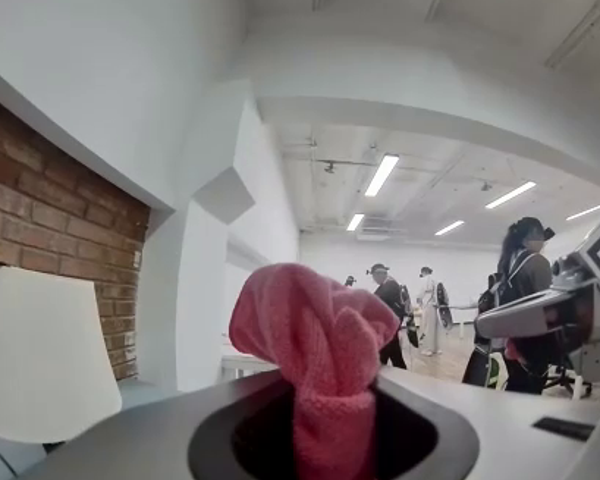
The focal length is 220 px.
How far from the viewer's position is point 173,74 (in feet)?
2.232

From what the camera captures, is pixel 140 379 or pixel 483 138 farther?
pixel 483 138

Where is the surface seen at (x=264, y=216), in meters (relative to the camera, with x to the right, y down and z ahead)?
(-0.354, -0.239, 2.217)

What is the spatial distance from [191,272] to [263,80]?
107.8 cm

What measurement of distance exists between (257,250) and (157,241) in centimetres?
115.2

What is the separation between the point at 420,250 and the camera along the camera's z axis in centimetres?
455.0

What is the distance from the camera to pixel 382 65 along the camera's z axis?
1.088m

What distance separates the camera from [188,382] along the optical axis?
2.430ft

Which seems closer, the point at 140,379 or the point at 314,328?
the point at 314,328

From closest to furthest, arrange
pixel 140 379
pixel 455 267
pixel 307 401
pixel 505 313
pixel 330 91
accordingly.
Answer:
1. pixel 307 401
2. pixel 505 313
3. pixel 140 379
4. pixel 330 91
5. pixel 455 267

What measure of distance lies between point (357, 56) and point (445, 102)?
0.588m

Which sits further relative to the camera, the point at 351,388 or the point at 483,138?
the point at 483,138

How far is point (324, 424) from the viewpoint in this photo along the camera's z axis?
0.218 feet

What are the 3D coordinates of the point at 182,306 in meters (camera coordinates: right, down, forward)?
(-0.453, 0.247, 0.777)

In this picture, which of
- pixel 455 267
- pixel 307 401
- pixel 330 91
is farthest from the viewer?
pixel 455 267

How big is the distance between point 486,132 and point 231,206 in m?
1.574

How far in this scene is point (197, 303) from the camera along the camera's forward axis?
2.905 ft

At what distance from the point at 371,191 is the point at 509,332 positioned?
11.890 feet

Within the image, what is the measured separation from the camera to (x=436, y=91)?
1037 mm

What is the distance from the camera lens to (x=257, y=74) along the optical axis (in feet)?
3.651

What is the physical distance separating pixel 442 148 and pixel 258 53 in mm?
2629

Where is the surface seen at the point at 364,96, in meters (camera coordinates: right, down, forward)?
(0.330, -0.771, 1.041)

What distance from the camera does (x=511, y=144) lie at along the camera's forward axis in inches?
41.72
